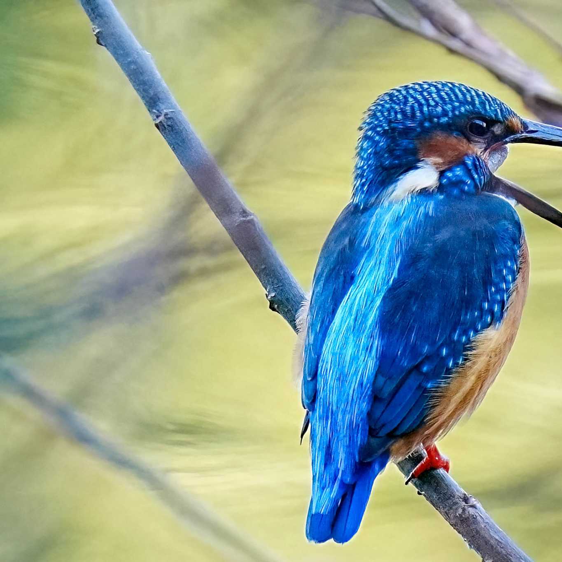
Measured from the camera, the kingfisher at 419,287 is 33.7 centimetres away.
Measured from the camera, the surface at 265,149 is 42.5 centimetres away.
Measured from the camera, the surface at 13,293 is 40.7 centimetres away.
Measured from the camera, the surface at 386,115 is 36.1 centimetres away.
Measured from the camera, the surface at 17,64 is 41.2 centimetres away.
